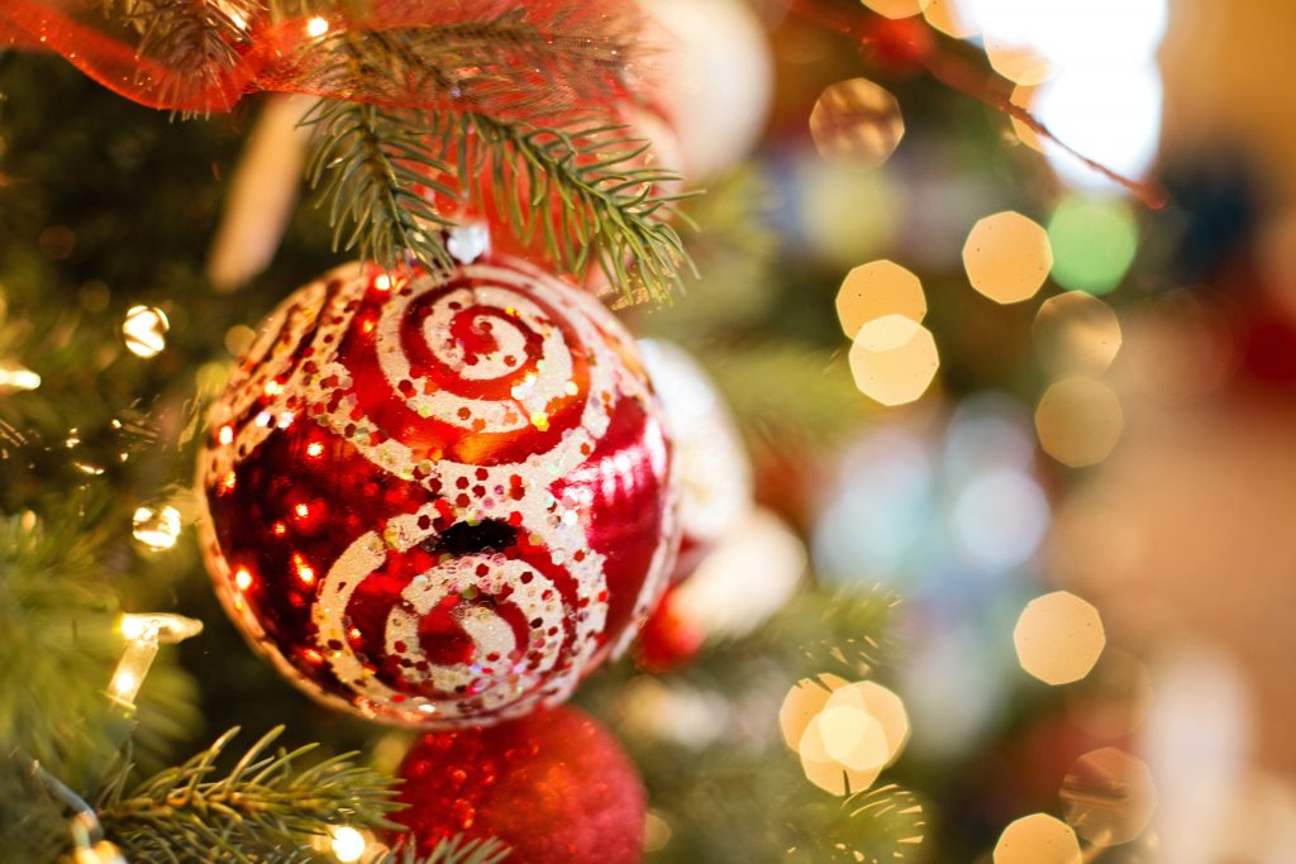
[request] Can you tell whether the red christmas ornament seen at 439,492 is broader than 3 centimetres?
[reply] Yes.
